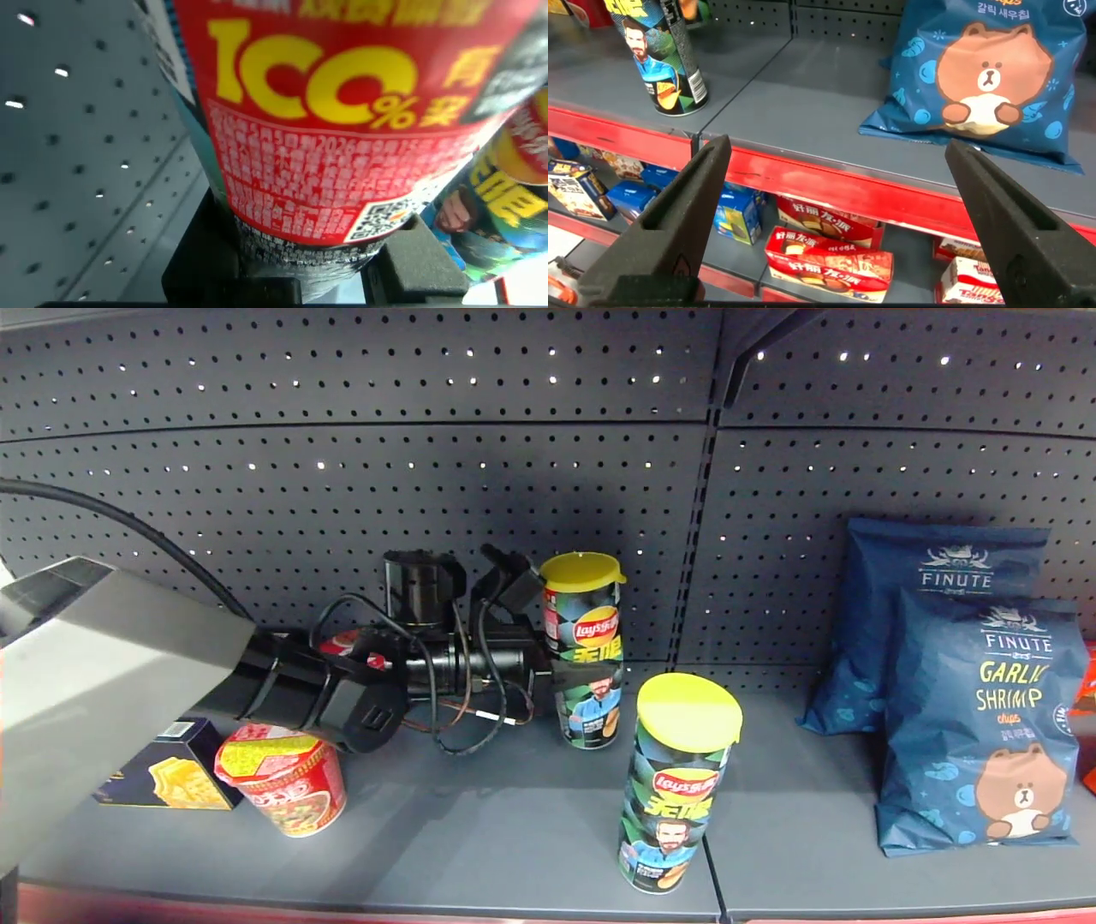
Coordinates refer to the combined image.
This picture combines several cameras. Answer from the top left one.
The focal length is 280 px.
Does the surface at (x=87, y=278) appear deeper in the image than the surface at (x=104, y=101)?
Yes.
how far apart the surface at (x=104, y=101) and the surface at (x=87, y=278)
(in mm) Leave out the unit.
110
What's the z-distance of the surface at (x=494, y=251) from the camera? (in mm) Leave out the unit.
153
Checking: how far is the surface at (x=118, y=181) from the surface at (x=143, y=157)? (in mm) Leave out the unit.
23
Estimate the camera's range to the surface at (x=22, y=290). (in mm) Leave out the unit.
128
Which is nearer to us in this shot, the surface at (x=143, y=157) or the surface at (x=58, y=217)?
surface at (x=58, y=217)
Range to the surface at (x=118, y=181)? (in mm) Leave out the unit.
168
